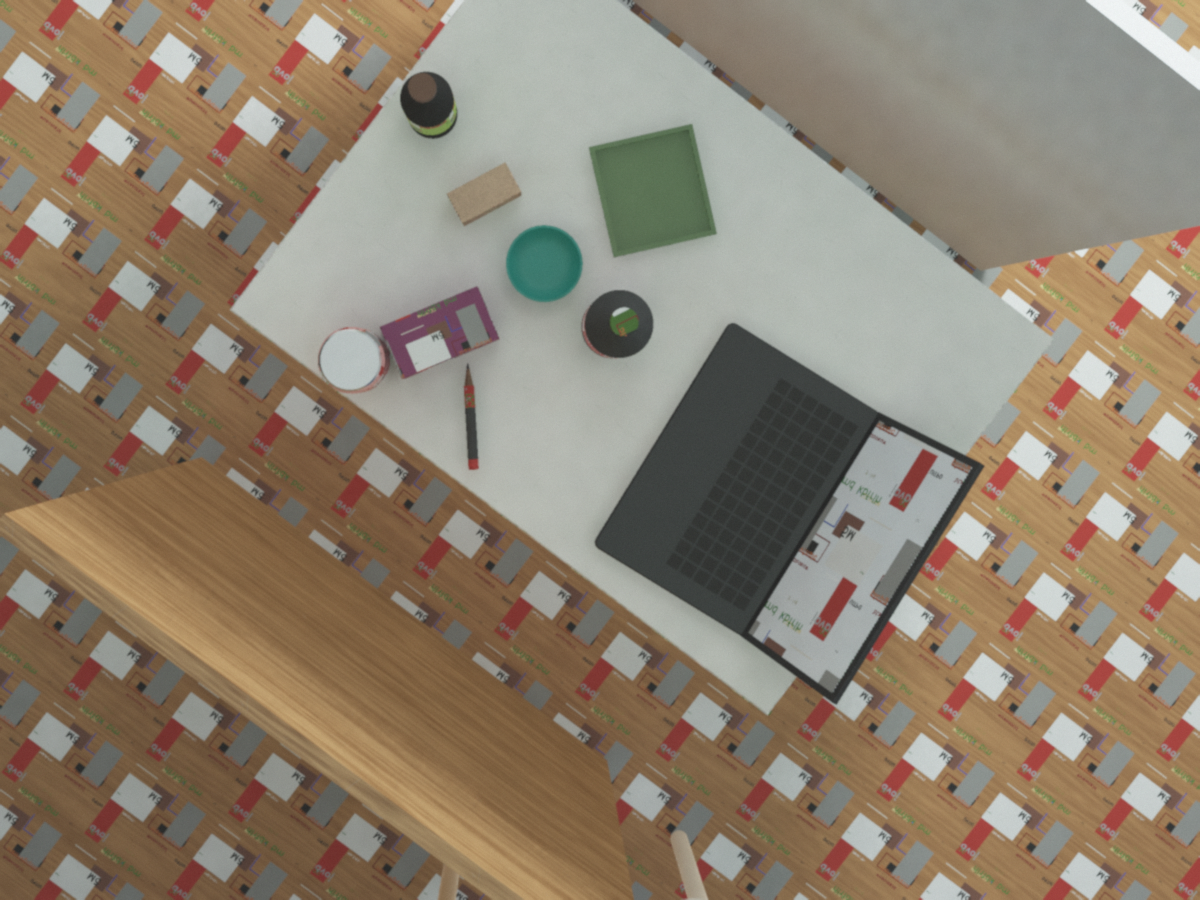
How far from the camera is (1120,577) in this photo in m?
3.307

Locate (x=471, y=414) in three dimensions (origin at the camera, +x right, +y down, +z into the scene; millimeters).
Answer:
(-154, -43, 2377)

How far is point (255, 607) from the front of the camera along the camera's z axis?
2.461 metres

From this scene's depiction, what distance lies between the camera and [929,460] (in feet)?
7.530

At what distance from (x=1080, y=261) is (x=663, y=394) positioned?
3.825 ft

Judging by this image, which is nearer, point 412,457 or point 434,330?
point 434,330

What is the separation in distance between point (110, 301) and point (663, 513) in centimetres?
125.2

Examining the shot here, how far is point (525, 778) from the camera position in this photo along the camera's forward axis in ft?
8.733

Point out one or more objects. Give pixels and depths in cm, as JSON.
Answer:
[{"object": "box", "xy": [439, 332], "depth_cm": 230.7}, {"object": "laptop", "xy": [787, 509], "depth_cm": 239.6}]

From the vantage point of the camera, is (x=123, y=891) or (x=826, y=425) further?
(x=123, y=891)

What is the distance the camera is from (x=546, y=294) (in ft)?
7.791

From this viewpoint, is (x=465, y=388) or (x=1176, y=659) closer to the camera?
(x=465, y=388)

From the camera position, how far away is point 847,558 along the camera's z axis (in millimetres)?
2323

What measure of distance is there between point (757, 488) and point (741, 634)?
17.8cm

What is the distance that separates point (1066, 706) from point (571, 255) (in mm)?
1407

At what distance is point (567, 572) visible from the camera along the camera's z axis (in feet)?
10.741

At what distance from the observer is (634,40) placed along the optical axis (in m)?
2.377

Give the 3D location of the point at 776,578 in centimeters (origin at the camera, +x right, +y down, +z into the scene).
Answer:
(21.4, 15.6, 239.9)
